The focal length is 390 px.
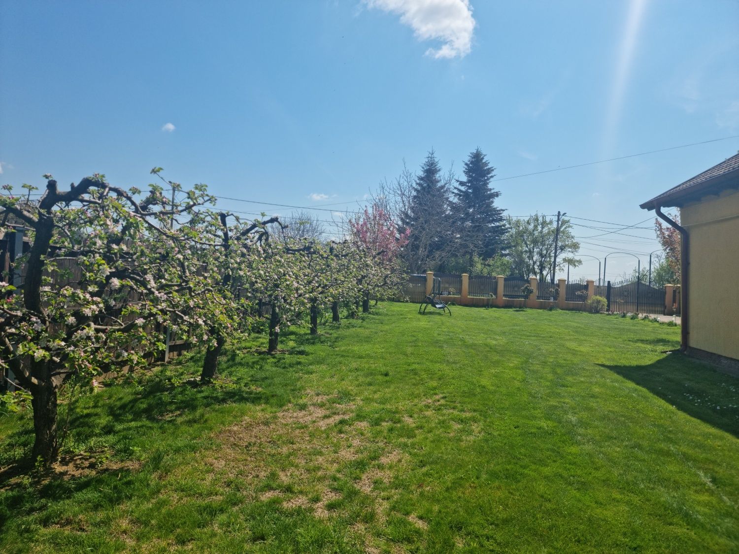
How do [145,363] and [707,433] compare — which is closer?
[145,363]

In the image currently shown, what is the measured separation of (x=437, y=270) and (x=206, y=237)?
28.0m

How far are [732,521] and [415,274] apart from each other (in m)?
21.9

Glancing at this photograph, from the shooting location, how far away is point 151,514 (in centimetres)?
262

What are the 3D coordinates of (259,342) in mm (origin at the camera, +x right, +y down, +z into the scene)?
(-2389, 1417, 8406)

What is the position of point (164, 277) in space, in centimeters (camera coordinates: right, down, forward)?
(-214, 0, 403)

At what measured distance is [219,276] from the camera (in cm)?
530

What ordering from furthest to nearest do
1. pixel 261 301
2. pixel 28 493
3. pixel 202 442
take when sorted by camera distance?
1. pixel 261 301
2. pixel 202 442
3. pixel 28 493

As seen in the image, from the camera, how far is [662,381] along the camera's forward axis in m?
6.09

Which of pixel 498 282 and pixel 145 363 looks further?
pixel 498 282

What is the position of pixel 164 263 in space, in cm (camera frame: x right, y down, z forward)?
(-218, -14, 410)

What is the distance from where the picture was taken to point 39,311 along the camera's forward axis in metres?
2.89

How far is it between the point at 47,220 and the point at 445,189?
29.0 m

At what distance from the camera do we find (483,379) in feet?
19.6

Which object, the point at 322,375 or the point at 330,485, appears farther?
the point at 322,375

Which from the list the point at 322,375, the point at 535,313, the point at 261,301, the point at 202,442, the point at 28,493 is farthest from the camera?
the point at 535,313

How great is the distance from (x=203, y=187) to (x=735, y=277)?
8.72 meters

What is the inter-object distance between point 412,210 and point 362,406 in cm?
2437

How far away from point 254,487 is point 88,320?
77.8 inches

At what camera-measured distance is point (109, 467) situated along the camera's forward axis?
125 inches

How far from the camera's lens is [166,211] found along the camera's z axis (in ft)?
12.6

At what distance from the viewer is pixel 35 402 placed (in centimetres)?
302

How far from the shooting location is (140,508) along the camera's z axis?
2.67m
